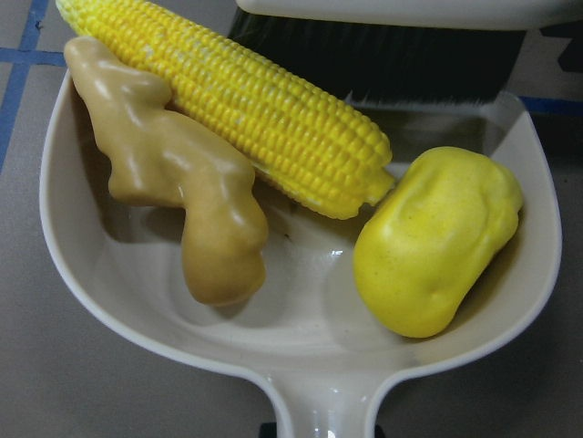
Query: How big is the depth gap between the spot at pixel (421, 145) and the spot at pixel (207, 34)?
Result: about 5.0 cm
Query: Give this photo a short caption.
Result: Fake produce in a white dustpan
Query: What's the distance to the spot at pixel (325, 340) from the camera position?
Result: about 19.6 cm
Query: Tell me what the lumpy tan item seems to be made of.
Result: It seems to be made of smooth, slightly shiny plastic or foam.
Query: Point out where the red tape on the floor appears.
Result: The tape on the floor is blue, not red, and it shows at the upper left and on the right.
